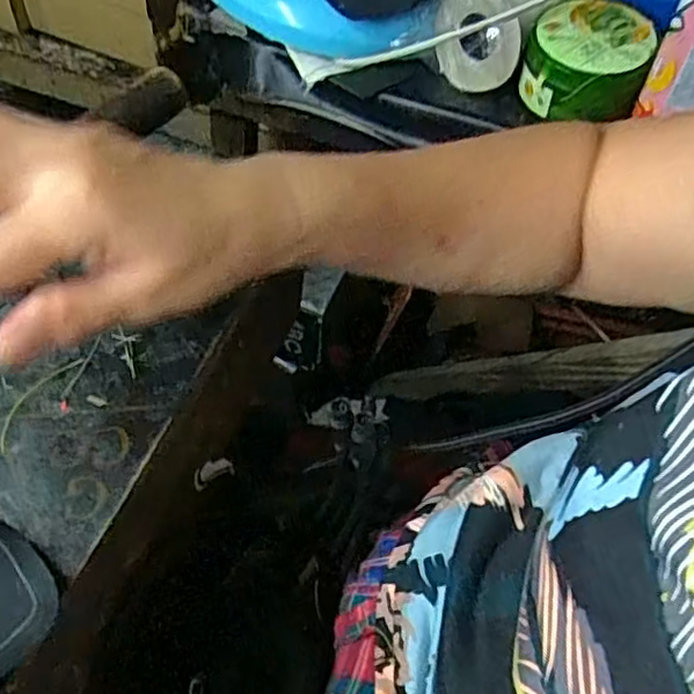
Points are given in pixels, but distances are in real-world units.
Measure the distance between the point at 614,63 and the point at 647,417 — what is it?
434 mm

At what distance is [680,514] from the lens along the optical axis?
0.715 ft

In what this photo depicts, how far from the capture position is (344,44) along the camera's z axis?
2.093 ft

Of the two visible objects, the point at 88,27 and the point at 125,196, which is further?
the point at 88,27

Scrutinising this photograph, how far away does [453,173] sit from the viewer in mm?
343

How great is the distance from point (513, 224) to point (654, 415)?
0.448 feet

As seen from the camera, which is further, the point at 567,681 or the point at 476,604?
the point at 476,604

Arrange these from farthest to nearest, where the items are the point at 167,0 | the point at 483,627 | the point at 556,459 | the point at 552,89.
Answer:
the point at 167,0 > the point at 552,89 > the point at 556,459 > the point at 483,627

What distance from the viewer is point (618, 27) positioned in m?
0.61

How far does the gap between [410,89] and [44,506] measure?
0.51 metres

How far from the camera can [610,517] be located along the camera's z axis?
0.769 ft

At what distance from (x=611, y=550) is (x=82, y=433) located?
211mm

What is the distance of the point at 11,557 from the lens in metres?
0.24

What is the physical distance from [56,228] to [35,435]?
0.10 m

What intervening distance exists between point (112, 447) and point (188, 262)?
0.295 feet

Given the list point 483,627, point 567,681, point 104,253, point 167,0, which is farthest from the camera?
point 167,0

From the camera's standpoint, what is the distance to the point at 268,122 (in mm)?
736

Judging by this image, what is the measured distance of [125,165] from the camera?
10.22 inches

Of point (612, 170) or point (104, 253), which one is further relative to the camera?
point (612, 170)

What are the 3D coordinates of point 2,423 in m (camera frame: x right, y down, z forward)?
(-0.149, 0.033, 0.296)

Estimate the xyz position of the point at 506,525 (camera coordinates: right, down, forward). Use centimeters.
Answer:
(7.0, 7.9, 30.8)

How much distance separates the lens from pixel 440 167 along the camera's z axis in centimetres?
34.3

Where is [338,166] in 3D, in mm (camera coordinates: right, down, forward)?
(-4, -77, 313)
